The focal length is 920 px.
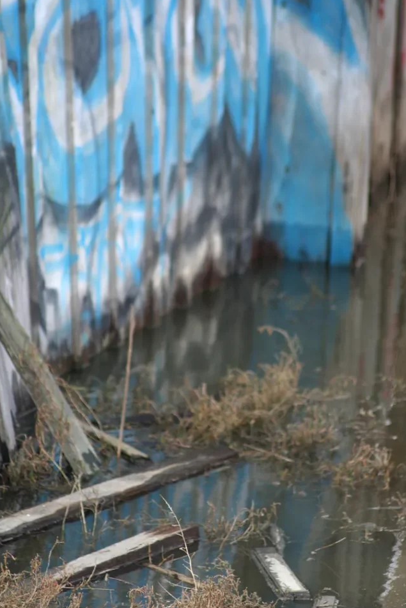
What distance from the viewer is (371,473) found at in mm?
4180

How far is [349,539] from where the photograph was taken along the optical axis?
3.70 metres

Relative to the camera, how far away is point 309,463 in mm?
4342

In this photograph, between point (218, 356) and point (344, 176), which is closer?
point (218, 356)

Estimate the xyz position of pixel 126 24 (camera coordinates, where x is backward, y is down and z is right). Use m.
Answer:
(-5.53, -1.67, -0.45)

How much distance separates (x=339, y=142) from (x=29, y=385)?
410 centimetres

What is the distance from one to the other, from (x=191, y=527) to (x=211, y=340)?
245 cm

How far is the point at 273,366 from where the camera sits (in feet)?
16.8

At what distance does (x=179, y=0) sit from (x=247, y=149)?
154 cm

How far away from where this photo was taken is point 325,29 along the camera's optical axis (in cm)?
723

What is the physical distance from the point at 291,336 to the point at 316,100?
234 cm

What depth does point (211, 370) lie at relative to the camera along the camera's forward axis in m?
5.54

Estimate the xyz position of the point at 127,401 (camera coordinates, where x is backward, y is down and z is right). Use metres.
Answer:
(-4.99, 0.52, -0.41)

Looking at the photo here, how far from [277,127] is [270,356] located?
2.61m

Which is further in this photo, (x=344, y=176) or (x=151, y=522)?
(x=344, y=176)

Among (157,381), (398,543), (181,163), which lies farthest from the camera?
(181,163)

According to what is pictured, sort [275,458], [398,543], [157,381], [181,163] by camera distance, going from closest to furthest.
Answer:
[398,543], [275,458], [157,381], [181,163]

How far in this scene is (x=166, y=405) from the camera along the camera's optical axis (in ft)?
16.3

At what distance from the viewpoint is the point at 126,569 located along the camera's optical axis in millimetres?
3462

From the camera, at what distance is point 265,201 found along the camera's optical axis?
304 inches

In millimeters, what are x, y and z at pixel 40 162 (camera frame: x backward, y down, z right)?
(-4847, -740, -851)

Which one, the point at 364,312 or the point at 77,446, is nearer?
the point at 77,446

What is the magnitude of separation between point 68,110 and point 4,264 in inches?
41.7
